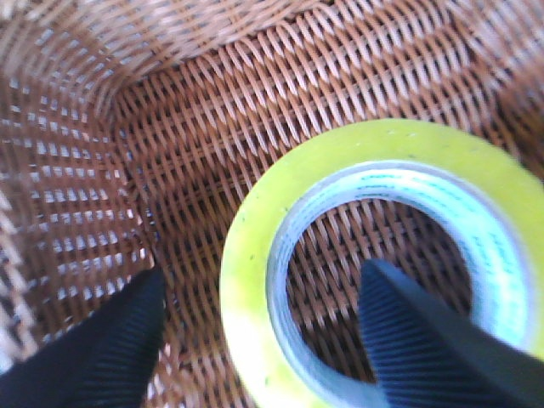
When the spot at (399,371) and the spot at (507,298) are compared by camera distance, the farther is the spot at (507,298).
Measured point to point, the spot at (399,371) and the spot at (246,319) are 6.4 centimeters apart.
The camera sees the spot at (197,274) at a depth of 20.2 centimeters.
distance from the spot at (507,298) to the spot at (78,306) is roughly 15.8 centimeters
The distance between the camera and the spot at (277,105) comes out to 21.3 centimeters.
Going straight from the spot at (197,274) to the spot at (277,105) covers 9.3 centimeters.
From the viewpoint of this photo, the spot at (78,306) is 16.7 centimeters away.
